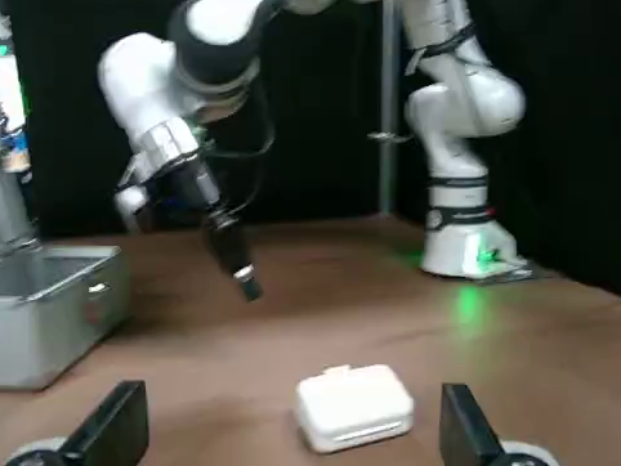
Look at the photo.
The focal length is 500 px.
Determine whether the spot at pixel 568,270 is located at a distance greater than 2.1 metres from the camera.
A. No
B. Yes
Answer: A
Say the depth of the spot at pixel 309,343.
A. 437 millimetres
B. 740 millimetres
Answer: B
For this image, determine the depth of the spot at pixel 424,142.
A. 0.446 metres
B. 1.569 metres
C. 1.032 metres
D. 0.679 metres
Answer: C
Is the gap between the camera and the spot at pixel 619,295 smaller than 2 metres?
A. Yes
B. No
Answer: A
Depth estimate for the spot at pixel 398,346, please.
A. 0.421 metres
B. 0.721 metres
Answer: B
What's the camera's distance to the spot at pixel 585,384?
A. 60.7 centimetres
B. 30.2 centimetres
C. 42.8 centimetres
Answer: A
